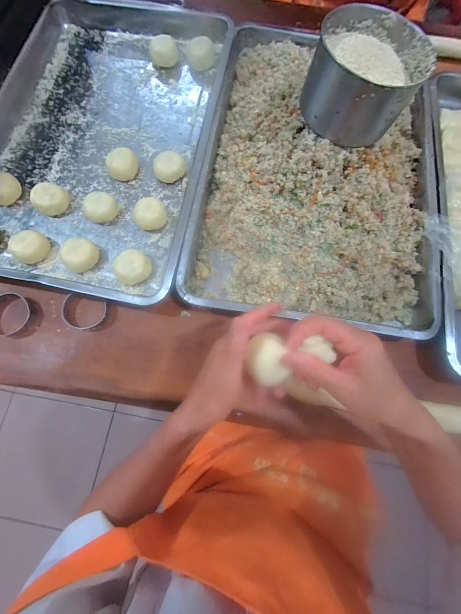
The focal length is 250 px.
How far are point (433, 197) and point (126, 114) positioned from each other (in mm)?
598

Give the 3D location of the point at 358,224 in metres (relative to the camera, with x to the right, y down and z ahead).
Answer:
(0.185, -0.119, 0.358)

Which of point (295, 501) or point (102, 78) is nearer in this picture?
point (295, 501)

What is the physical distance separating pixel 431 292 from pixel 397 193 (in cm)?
16.6

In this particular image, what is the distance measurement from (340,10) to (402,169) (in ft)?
0.747

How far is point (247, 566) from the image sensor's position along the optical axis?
0.697 feet

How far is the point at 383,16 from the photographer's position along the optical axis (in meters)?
0.319

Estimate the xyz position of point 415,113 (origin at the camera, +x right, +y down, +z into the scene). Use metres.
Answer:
(0.355, -0.372, 0.479)

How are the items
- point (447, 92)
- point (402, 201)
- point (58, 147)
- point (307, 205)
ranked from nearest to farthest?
point (307, 205) < point (402, 201) < point (58, 147) < point (447, 92)

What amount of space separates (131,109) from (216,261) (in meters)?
0.381

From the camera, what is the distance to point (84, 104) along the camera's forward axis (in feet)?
1.677

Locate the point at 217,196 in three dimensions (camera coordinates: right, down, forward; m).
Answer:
(-0.023, -0.190, 0.426)

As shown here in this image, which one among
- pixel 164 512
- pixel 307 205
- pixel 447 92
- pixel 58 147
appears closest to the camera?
pixel 164 512

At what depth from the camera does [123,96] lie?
516mm

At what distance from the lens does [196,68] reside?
1.678ft

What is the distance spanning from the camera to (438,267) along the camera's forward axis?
383 mm

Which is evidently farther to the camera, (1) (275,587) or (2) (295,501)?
(2) (295,501)

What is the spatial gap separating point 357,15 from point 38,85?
603 mm

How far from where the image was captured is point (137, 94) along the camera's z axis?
1.693 feet

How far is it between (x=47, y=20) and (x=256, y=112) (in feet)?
1.731

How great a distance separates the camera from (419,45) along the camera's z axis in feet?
1.021

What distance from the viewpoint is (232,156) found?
0.441 meters
